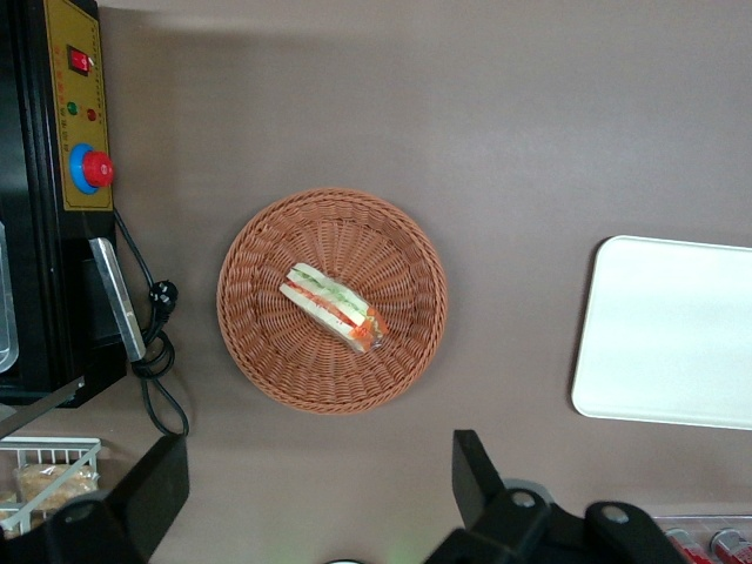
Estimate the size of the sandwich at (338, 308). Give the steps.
True size ~ 15.0 cm
Edges: (289, 270), (379, 340)
Size in the image = sqrt((379 - 289)**2 + (340 - 270)**2) = 114 px
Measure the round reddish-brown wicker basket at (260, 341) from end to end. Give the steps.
True size ~ 29.5 cm
Edges: (216, 301), (447, 301)
Size in the image = 447 - 216 = 231 px
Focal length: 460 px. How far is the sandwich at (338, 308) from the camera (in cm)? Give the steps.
Depth = focal length * true size / size in the image = 460 * 15.0 / 114 = 60.5 cm
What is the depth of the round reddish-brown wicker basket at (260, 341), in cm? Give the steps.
Depth = focal length * true size / size in the image = 460 * 29.5 / 231 = 58.7 cm
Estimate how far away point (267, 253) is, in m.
0.602
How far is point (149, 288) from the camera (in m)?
0.591
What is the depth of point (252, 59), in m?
0.587
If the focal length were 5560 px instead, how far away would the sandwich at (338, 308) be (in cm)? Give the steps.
Depth = focal length * true size / size in the image = 5560 * 15.0 / 114 = 731.6 cm
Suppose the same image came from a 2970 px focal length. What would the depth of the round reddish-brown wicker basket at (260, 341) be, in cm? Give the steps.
Depth = focal length * true size / size in the image = 2970 * 29.5 / 231 = 379.3 cm
